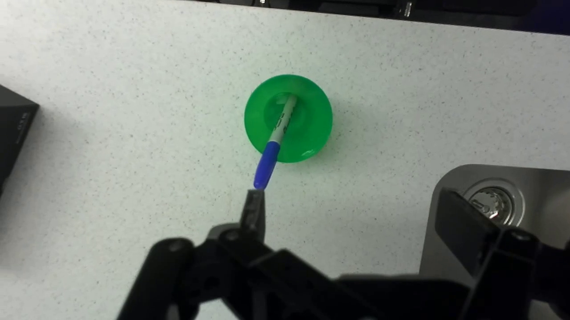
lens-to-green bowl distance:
13.4 in.
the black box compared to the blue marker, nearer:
The blue marker.
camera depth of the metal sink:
16.1 in.
